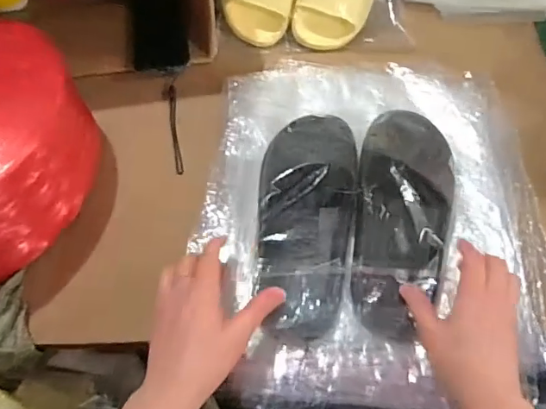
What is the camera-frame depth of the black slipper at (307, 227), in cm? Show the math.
Opposite edges: (311, 114), (301, 339)
Real size across the view ≈ 23.2 cm
Size in pixels = √((311 − 301)² + (339 − 114)²) = 225 px
Focal length ≈ 490 px
Distance = focal length × real size / size in pixels = 490 × 23.2 / 225 = 50.5 cm
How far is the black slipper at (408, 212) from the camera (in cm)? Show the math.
Opposite edges: (411, 112), (395, 341)
Real size across the view ≈ 24.5 cm
Size in pixels = √((411 − 395)² + (341 − 112)²) = 230 px
Distance = focal length × real size / size in pixels = 490 × 24.5 / 230 = 52.2 cm
